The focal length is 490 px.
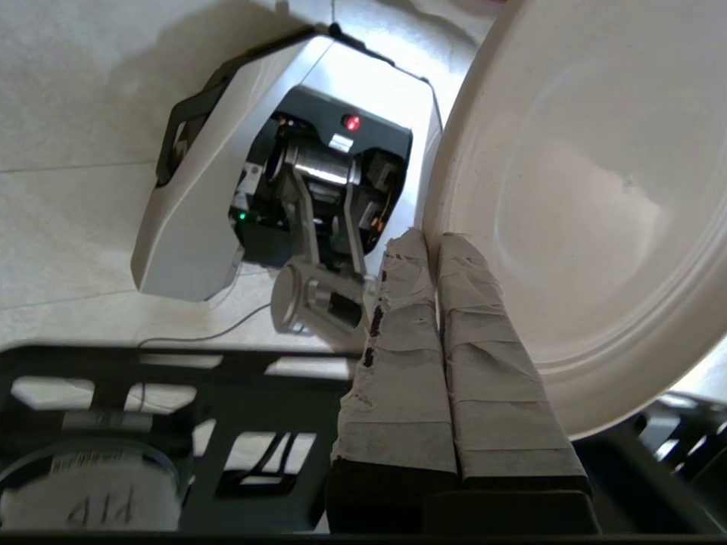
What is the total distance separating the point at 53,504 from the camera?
0.22 meters

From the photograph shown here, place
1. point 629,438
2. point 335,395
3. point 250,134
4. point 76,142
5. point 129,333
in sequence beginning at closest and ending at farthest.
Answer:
1. point 335,395
2. point 629,438
3. point 250,134
4. point 76,142
5. point 129,333

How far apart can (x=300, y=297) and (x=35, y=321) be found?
867 millimetres

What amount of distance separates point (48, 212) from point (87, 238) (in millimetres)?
94

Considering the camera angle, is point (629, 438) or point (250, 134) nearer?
point (629, 438)

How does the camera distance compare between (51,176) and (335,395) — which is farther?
(51,176)

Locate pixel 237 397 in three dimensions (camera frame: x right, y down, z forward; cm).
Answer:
(-7.3, 7.2, 29.1)

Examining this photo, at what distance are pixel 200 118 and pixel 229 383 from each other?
2.360ft

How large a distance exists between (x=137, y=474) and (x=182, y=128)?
2.620 ft

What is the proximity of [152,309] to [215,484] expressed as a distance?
1097 mm

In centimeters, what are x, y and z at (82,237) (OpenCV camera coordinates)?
(-63.6, -8.0, 115.8)

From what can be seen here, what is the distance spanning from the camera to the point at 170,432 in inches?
10.73

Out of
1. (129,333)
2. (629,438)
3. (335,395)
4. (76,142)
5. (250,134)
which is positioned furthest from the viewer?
(129,333)

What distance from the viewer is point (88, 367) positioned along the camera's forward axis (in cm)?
26.0

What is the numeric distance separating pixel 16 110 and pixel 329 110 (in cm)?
61.7

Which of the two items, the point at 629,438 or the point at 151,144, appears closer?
the point at 629,438

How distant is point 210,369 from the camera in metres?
0.29

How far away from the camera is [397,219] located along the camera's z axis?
3.482 ft

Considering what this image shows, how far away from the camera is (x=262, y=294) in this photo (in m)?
1.38

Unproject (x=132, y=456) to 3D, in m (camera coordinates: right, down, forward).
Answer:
(-0.115, 0.092, 0.251)

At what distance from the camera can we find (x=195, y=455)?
30.7cm

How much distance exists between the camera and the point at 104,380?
0.863 ft

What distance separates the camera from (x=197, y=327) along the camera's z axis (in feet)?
4.54
